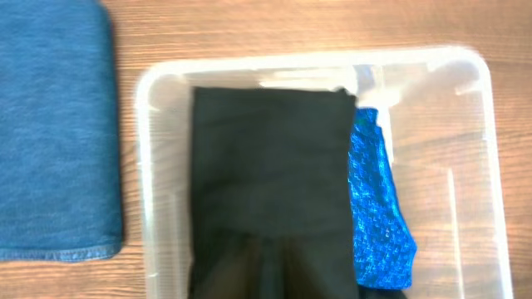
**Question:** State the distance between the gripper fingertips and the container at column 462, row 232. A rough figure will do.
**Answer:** 37 cm in a straight line.

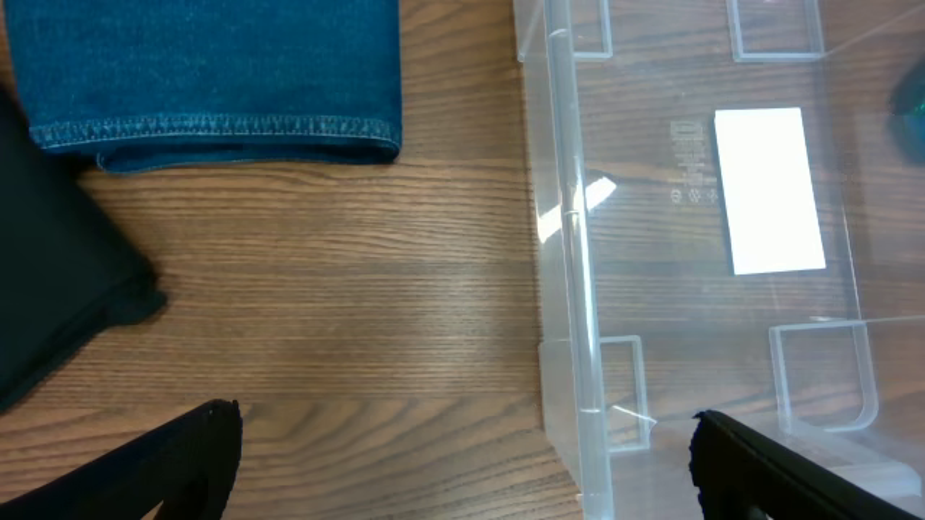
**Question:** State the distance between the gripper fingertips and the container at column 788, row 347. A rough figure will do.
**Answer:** 34 cm in a straight line.

